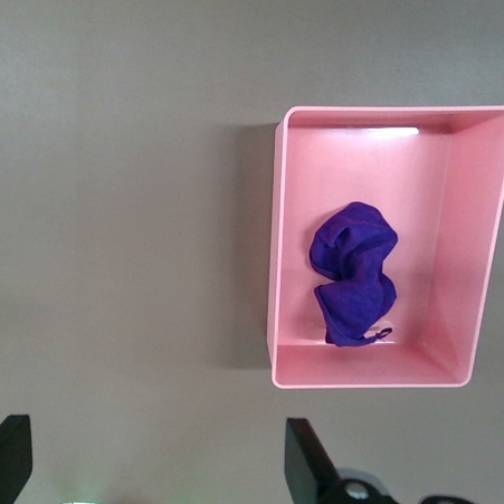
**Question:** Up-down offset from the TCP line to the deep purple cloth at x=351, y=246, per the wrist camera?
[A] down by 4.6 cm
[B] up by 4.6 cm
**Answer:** B

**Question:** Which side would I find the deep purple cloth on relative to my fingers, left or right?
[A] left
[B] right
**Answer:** B

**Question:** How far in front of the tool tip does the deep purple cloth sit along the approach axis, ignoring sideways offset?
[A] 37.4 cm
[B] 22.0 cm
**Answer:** A

